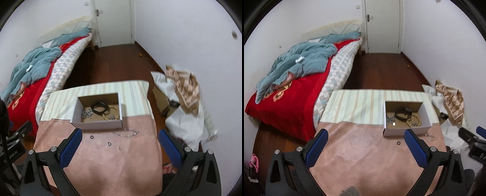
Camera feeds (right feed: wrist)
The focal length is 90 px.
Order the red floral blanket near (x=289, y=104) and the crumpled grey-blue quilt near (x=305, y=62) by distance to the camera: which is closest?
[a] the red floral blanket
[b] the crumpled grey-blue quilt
a
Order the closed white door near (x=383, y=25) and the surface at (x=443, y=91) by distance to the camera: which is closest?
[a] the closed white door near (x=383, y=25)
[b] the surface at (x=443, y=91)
b
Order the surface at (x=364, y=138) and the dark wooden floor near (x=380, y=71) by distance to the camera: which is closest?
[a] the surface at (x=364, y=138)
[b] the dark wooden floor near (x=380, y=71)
a
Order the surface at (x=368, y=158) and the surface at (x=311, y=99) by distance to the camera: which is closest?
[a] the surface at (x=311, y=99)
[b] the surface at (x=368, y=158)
b
